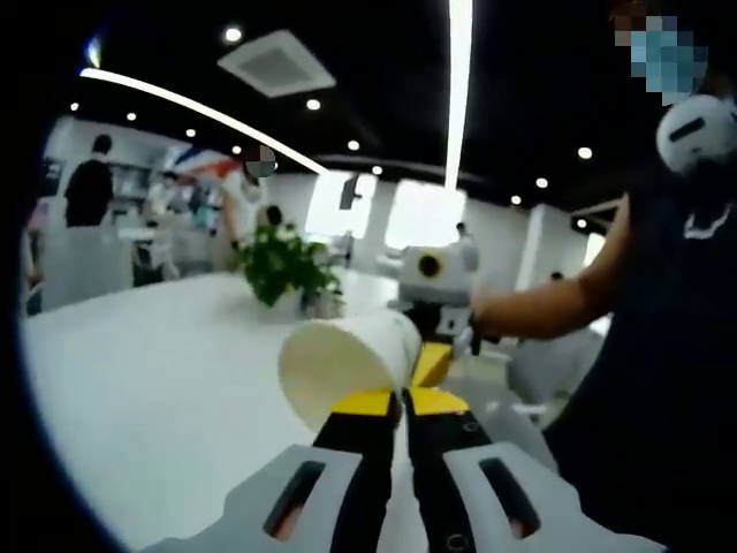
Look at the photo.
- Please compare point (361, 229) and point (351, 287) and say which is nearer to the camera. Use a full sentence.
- Weighing point (361, 229) against point (351, 287) for camera distance, the nearer is point (351, 287).
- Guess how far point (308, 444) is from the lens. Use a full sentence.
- The estimated depth of point (308, 444) from the camera is 0.33 meters.
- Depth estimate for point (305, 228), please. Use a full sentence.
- From the lens, point (305, 228) is about 5.94 meters away.
